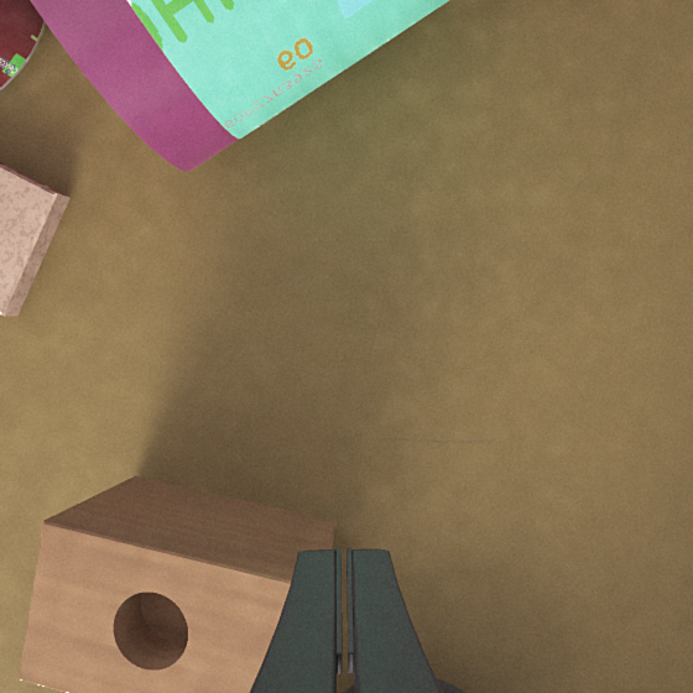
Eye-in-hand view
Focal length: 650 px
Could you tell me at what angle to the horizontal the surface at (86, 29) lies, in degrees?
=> roughly 29 degrees
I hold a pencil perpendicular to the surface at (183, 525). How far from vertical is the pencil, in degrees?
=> roughly 90 degrees
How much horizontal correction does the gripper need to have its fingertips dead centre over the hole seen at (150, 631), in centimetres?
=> roughly 6cm
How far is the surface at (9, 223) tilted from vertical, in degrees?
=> roughly 90 degrees
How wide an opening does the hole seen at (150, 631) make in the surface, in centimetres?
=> roughly 2cm
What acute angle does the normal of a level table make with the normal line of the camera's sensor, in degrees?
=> roughly 8 degrees
